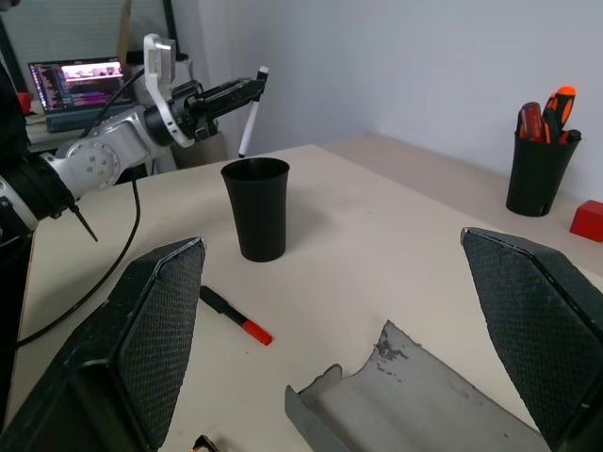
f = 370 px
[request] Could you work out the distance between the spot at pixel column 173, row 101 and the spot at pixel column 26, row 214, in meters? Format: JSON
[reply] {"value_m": 0.186}
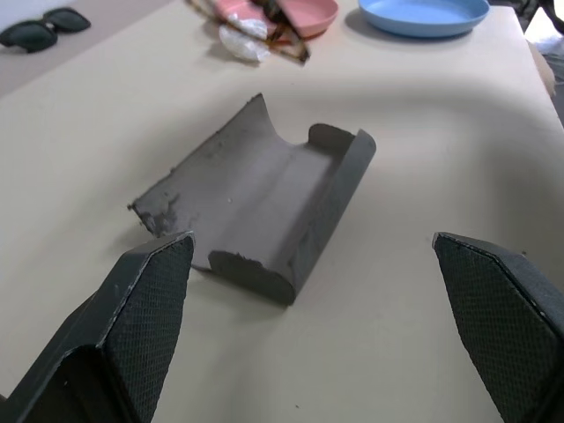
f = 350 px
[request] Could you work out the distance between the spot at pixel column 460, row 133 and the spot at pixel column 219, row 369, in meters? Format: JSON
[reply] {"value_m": 0.288}
